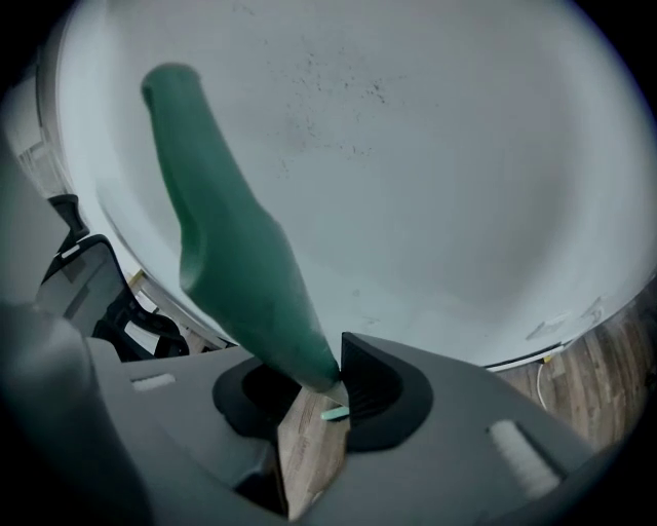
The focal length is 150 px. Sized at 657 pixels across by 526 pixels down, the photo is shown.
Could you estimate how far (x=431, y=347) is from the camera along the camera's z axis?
16.7 centimetres

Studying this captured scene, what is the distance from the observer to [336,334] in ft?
0.697
